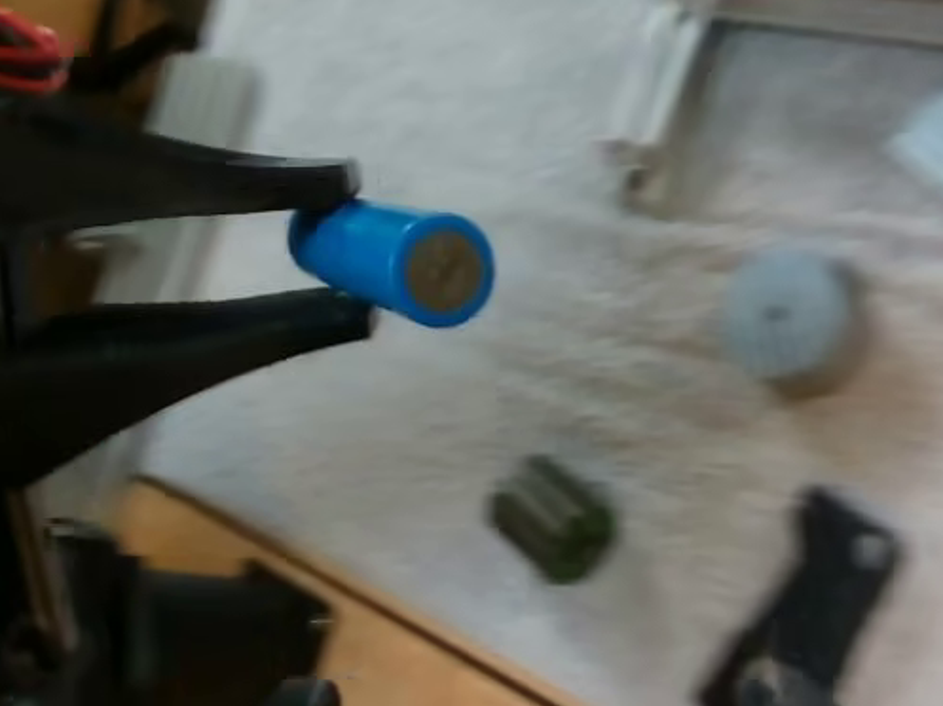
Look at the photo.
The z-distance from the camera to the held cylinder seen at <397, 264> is 18.9 cm.
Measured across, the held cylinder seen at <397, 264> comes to 1.7 cm.
